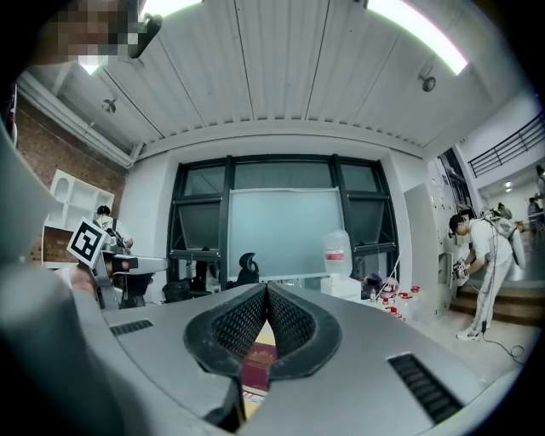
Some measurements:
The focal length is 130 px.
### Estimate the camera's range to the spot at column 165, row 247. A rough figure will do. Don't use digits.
five feet

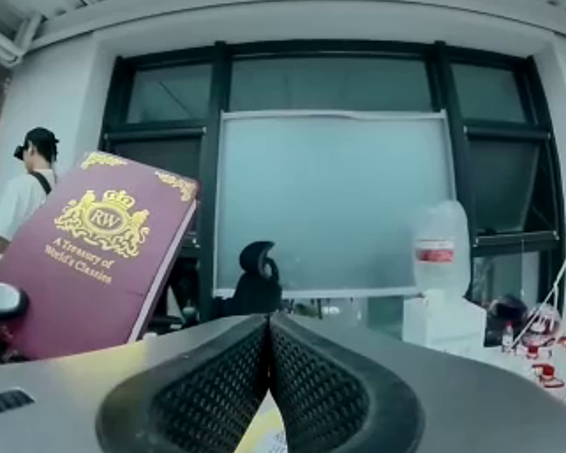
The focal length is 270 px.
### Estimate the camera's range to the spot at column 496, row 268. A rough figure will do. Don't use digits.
six feet

